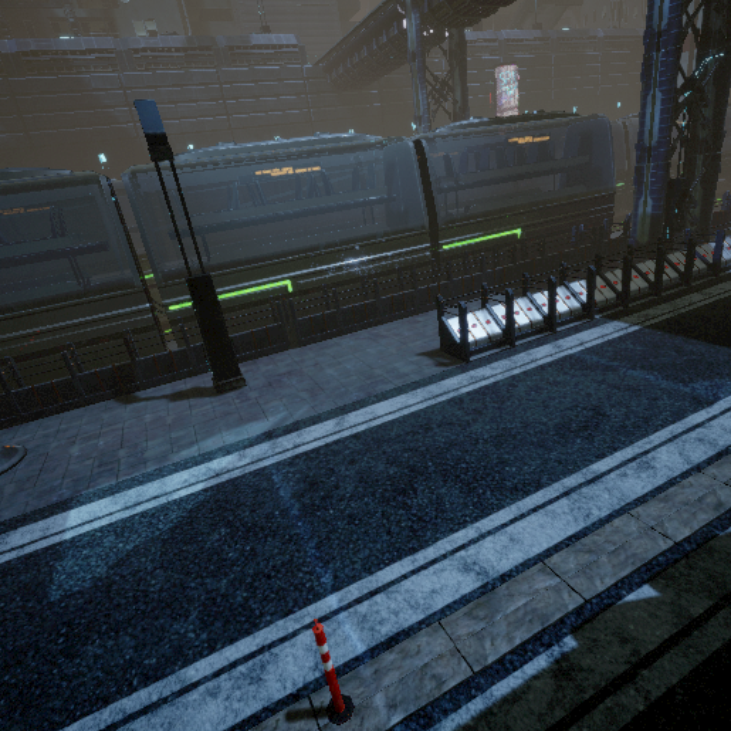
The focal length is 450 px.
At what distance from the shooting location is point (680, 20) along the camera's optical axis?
12.2 meters

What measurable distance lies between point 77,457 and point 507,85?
45078 millimetres

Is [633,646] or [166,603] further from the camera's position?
[166,603]

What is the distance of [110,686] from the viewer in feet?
13.5

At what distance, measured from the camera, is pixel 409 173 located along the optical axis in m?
14.1

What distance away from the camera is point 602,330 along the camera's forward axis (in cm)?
998

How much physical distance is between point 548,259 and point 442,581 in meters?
12.7

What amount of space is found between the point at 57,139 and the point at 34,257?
940 inches

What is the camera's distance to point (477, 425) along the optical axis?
714 centimetres

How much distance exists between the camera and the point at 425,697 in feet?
11.6

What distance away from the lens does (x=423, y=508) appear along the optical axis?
556 centimetres

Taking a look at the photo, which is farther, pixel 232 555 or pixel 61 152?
pixel 61 152

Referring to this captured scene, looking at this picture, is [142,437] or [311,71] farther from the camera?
[311,71]

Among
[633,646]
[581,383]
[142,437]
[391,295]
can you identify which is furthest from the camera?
[391,295]

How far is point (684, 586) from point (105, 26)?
168ft

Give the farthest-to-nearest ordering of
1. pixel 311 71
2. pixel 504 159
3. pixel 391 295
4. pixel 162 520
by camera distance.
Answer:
pixel 311 71
pixel 504 159
pixel 391 295
pixel 162 520

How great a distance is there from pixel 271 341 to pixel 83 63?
2893 cm

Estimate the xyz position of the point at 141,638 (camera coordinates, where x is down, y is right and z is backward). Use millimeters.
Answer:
(2675, -2185, -4535)

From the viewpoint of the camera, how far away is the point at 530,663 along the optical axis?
3673mm

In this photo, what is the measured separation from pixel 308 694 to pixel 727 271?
14.8 metres

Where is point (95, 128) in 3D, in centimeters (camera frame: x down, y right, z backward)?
(-1497, -1698, -2972)

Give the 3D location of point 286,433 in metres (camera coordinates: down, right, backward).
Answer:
(1.18, -1.35, -7.87)

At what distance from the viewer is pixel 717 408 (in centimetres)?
651
